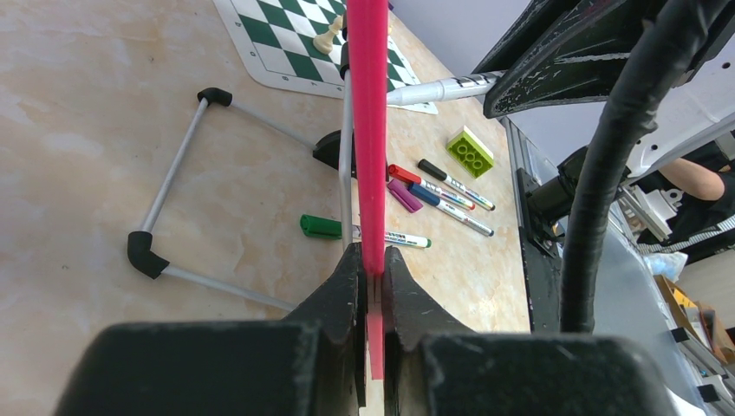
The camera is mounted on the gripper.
From the camera, how far is the point at (150, 53)?
Answer:
26.8 cm.
From the camera, how far is the point at (69, 175)?
Answer:
19.0 cm.
From the camera, how far is the point at (595, 255)?
Answer:
8.7 cm.
From the camera, how far is the point at (278, 177)?
Answer:
28.6 cm.
From the camera, how far is the point at (145, 151)?
Answer:
22.4 cm.
